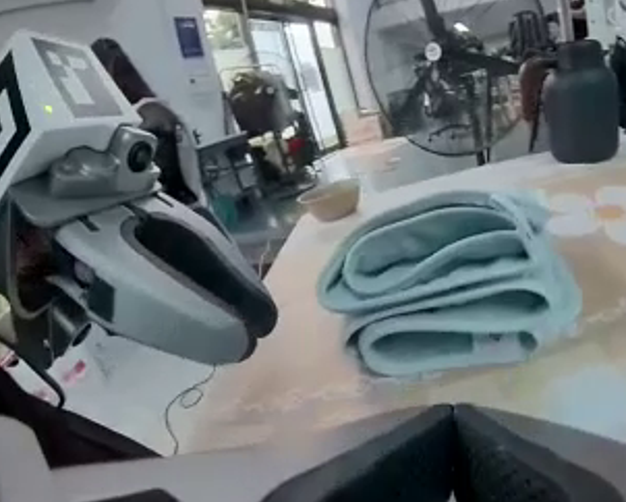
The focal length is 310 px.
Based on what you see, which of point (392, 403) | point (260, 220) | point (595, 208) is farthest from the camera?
point (260, 220)

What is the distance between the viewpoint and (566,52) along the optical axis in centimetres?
34.5

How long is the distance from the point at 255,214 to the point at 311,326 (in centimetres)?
302.6

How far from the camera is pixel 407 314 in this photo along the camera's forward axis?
0.182 m

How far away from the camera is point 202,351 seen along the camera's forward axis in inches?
6.09

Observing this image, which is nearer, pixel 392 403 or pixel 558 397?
pixel 558 397

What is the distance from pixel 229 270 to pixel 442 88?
1182mm

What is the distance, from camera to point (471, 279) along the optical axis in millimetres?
157

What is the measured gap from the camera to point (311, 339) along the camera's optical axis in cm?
27.9

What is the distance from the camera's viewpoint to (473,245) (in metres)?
0.163

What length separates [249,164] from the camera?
147.25 inches

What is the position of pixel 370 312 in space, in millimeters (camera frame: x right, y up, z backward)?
(34, -38, -194)

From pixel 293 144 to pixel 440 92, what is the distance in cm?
321.7

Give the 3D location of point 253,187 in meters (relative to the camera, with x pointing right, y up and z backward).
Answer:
(-0.690, 0.710, -3.781)

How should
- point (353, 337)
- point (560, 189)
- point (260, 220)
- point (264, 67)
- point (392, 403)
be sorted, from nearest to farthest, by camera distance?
point (392, 403) < point (353, 337) < point (560, 189) < point (260, 220) < point (264, 67)

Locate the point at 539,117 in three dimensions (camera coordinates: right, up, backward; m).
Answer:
(0.410, 0.270, -0.458)

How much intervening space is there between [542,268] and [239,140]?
3.789m

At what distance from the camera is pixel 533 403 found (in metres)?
0.130

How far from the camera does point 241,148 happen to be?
364.4 cm

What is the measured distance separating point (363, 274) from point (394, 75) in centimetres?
674.7

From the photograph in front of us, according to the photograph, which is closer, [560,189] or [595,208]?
[595,208]

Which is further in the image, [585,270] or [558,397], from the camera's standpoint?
[585,270]

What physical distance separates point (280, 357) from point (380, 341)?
10.7 cm
